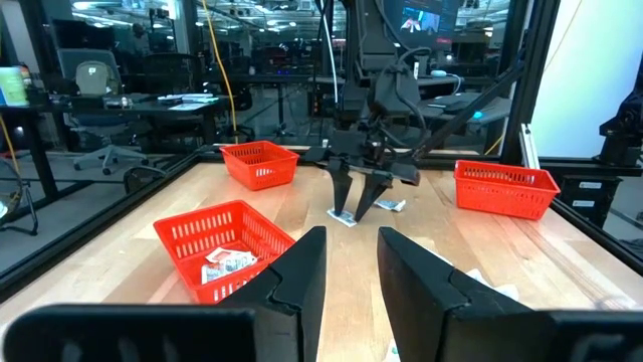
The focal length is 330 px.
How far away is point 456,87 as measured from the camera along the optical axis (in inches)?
55.47

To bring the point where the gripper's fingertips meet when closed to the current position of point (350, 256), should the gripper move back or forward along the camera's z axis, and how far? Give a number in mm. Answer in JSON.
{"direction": "forward", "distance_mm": 316}

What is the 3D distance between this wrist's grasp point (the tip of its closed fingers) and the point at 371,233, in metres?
0.378

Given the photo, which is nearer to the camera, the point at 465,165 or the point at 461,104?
the point at 465,165

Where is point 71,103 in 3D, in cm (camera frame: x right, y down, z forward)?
(-159.7, -51.4, 203.6)

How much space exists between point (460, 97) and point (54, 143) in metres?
4.052

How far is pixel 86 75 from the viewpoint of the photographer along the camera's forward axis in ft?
9.193

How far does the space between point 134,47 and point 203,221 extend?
12.686ft

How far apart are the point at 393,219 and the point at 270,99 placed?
120.86 inches

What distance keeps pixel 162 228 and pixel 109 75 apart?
3230 mm

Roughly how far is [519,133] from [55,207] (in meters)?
2.950

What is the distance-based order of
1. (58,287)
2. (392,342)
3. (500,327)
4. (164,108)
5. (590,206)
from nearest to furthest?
(500,327), (392,342), (58,287), (590,206), (164,108)

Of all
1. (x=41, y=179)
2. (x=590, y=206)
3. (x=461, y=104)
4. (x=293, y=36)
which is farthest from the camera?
(x=293, y=36)

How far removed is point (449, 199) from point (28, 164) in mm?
3575

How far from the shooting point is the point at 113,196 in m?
2.586

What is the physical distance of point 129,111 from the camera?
5.983ft

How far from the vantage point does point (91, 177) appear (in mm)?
2971

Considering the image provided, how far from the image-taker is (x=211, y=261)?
0.384 m

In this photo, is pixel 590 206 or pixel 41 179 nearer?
pixel 590 206

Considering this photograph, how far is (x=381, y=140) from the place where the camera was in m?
0.492

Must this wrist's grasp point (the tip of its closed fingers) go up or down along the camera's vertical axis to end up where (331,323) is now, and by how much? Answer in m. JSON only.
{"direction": "down", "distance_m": 0.117}

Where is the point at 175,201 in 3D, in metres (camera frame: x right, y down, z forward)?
(-0.264, 0.030, 0.575)

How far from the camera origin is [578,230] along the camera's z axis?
0.496m

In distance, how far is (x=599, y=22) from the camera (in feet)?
2.204

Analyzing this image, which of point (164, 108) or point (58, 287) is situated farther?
point (164, 108)

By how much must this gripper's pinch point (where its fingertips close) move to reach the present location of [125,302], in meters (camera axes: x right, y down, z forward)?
(-0.220, 0.105, 0.230)

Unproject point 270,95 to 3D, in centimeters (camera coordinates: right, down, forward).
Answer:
(-55.3, -92.2, 335.8)
